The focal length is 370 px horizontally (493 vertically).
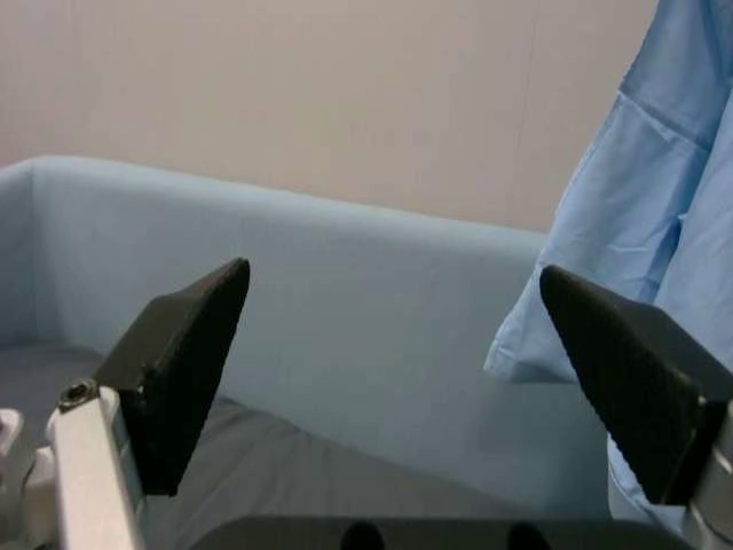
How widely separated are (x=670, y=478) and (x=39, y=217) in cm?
77.3

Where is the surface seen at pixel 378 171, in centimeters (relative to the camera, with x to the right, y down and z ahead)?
(3.5, -17.5, 81.6)

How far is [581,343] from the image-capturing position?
10.6cm

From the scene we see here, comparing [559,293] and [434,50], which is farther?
[434,50]

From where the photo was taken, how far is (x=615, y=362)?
93mm

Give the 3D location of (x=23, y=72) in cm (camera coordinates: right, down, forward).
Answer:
(-91.4, -41.5, 99.9)

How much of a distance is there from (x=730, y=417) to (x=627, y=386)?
0.064 ft

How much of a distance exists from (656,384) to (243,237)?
1.609ft

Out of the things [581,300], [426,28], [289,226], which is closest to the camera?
[581,300]

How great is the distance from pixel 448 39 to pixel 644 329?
0.727 metres

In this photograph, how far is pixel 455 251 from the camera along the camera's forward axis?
447 millimetres

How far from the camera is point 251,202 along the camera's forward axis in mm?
505

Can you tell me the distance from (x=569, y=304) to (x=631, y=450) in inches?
1.33

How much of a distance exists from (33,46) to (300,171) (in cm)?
78.8

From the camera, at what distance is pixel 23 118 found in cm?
102.3

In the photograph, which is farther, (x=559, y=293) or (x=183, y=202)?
(x=183, y=202)

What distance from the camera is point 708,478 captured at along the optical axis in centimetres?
7.4

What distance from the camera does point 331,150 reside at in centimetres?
83.3

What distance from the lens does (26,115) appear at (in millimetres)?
1018

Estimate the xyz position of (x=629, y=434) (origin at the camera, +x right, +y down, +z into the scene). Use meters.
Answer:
(0.065, 0.029, 0.090)

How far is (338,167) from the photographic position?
835 millimetres

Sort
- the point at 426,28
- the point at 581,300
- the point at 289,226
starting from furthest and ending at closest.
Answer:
the point at 426,28
the point at 289,226
the point at 581,300
